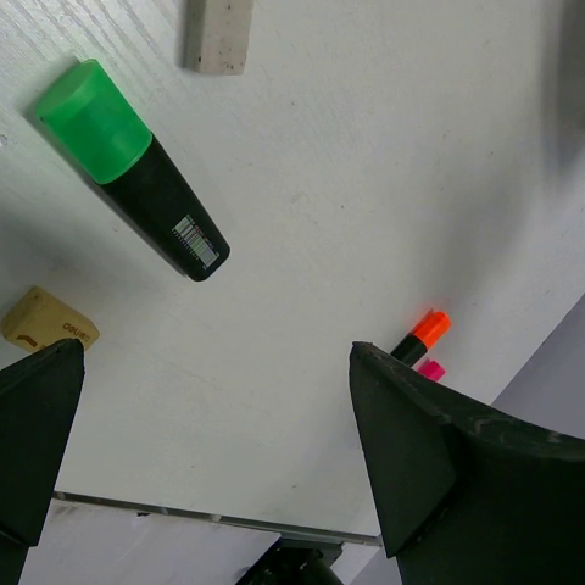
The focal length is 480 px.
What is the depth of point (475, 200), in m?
0.366
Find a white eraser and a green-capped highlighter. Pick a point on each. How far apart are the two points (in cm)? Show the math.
White eraser: pixel (219, 23), depth ≈ 16.6 cm
Green-capped highlighter: pixel (84, 109), depth ≈ 15.0 cm
Difference across the image ≈ 5.6 cm
Depth difference = 16.6 − 15.0 = 1.6 cm
Straight-line distance = √(difference across the image² + depth difference²) = √(5.6² + 1.6²) = 5.8 cm
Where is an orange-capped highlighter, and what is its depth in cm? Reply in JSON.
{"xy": [436, 322], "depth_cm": 41.3}
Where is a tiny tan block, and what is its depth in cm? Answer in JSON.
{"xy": [40, 319], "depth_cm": 18.4}
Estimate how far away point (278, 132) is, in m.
0.221
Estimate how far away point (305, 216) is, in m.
0.260
